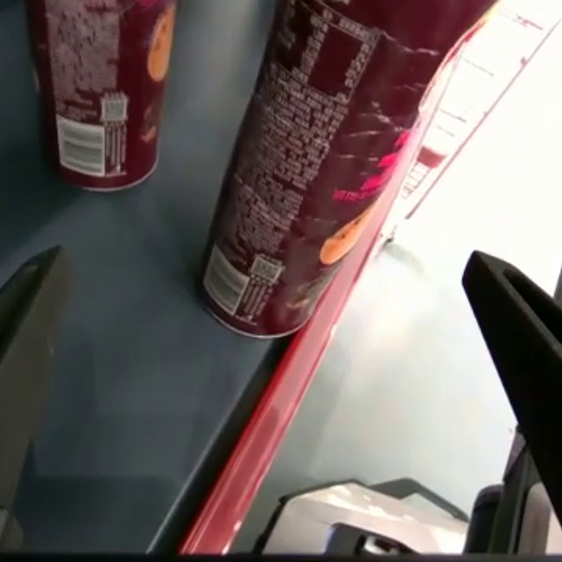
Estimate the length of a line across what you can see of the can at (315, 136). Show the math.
Physical size: about 5.3 cm
Edge pixels: (252, 100), (387, 178)
Apparent size = sqrt((387 - 252)^2 + (178 - 100)^2) = 156 px
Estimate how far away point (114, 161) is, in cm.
27.8
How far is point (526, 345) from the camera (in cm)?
9.8
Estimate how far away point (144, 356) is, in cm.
24.1
